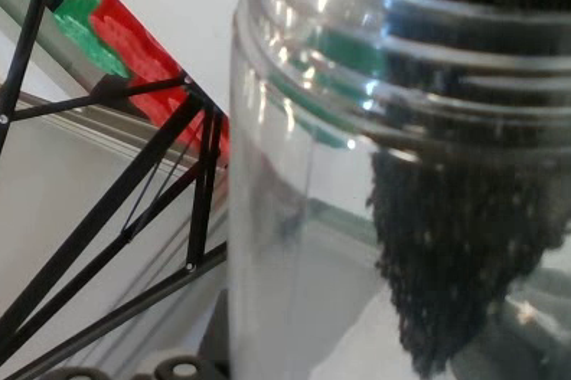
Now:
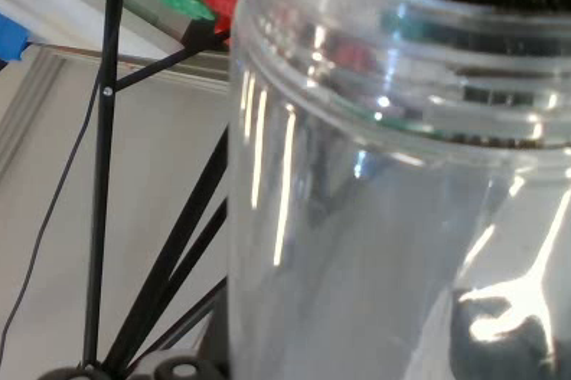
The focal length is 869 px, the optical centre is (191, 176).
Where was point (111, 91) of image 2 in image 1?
[7, 120]
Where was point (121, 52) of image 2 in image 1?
[28, 90]
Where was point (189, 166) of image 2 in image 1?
[73, 219]
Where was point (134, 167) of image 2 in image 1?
[17, 210]
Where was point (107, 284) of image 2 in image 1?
out of view
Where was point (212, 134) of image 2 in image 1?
[103, 193]
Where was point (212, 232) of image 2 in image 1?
[78, 285]
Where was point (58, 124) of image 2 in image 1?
out of view
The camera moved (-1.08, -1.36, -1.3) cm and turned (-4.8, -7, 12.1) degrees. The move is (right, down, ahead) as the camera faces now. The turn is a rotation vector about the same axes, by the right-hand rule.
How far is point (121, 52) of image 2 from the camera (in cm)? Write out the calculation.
Same point in image 1: (28, 90)
Lens distortion: small
With the camera's turn undone = (28, 90) rotated by (4.8, 7, -12.1) degrees = (112, 43)
Disparity in x = 112 - 121 = -9 px, too small to triangulate
Depth ≈ 162.6 cm
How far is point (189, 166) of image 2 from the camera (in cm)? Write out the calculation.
Same point in image 1: (73, 219)
Lens distortion: small
With the camera's turn undone = (73, 219) rotated by (4.8, 7, -12.1) degrees = (183, 159)
Disparity in y = 159 - 166 = -7 px, too small to triangulate
Depth ≈ 184.2 cm
